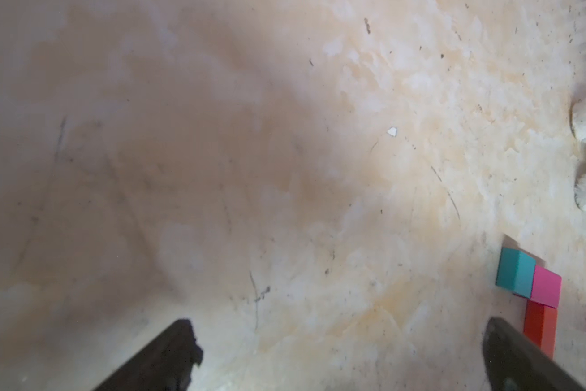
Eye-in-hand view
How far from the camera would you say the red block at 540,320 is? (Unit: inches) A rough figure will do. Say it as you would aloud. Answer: Ten inches
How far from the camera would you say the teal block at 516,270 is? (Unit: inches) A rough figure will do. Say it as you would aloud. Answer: Nine inches
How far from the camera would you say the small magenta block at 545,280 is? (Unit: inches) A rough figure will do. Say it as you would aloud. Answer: Ten inches
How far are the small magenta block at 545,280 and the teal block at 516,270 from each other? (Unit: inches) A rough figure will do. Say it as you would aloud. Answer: Two inches
